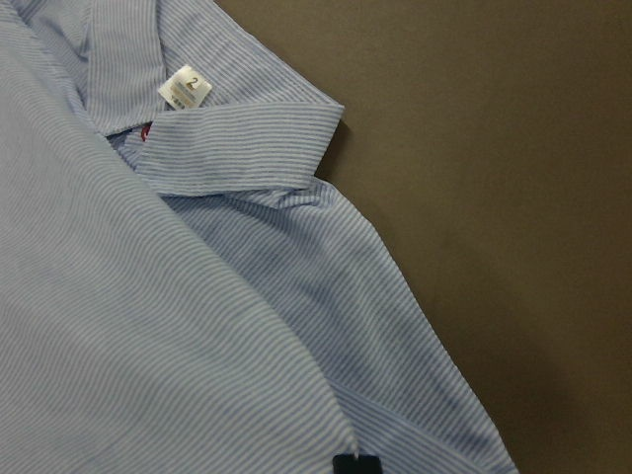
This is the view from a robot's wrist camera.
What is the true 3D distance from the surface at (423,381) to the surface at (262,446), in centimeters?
It's about 8.2 cm.

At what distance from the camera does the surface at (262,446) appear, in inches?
6.4 in from the camera.

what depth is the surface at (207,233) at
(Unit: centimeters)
Approximately 24.5 cm.

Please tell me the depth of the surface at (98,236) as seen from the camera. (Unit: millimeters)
Somewhere near 209 mm.

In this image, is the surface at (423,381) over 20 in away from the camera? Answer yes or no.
No.

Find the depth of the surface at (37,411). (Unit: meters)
Looks like 0.206 m.

